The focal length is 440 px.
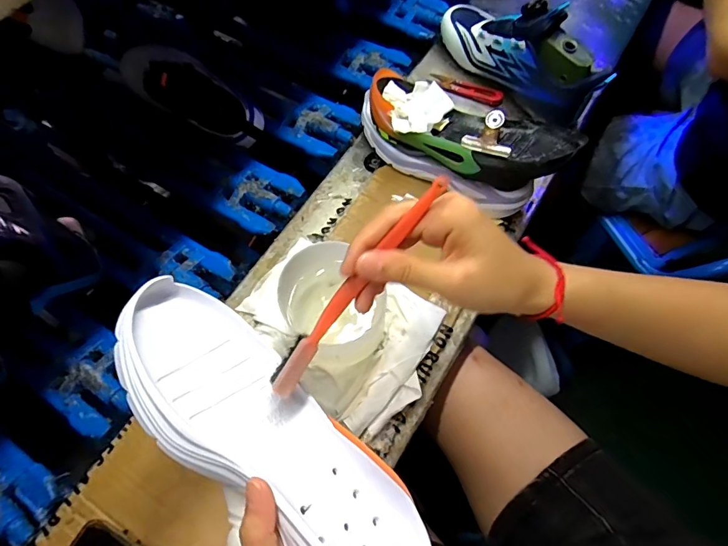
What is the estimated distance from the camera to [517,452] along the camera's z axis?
44.1 cm

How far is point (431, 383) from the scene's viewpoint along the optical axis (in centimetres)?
43.6

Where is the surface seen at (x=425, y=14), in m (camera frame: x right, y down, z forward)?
(0.100, -0.422, 0.720)

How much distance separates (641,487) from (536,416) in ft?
0.428

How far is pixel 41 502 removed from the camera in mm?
433

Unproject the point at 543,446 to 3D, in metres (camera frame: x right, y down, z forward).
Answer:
(0.180, 0.174, 0.444)

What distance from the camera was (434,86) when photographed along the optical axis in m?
0.511

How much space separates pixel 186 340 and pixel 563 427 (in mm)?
402

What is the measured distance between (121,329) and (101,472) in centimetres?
22.0

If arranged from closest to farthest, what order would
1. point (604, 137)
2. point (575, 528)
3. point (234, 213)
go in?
1. point (575, 528)
2. point (234, 213)
3. point (604, 137)

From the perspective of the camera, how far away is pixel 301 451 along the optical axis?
29.0 cm

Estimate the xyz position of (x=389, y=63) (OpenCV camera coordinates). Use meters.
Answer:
(0.038, -0.317, 0.670)

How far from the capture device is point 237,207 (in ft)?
1.869

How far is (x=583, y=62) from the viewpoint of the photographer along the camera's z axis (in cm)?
50.1

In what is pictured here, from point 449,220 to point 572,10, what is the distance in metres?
0.662

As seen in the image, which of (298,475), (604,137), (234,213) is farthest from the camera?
(604,137)

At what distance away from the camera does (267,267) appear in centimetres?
49.3

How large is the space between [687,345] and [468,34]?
18.42 inches

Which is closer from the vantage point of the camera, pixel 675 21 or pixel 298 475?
pixel 298 475

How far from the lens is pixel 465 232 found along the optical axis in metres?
0.252

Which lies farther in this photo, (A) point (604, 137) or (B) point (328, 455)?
(A) point (604, 137)

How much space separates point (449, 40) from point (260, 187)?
33.1cm

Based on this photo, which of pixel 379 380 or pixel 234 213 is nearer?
pixel 379 380
